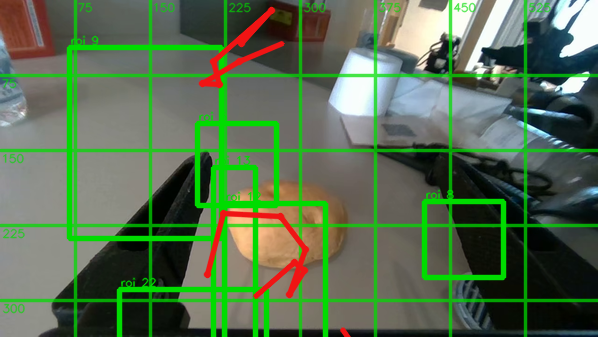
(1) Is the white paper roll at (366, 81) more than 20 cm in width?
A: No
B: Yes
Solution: A
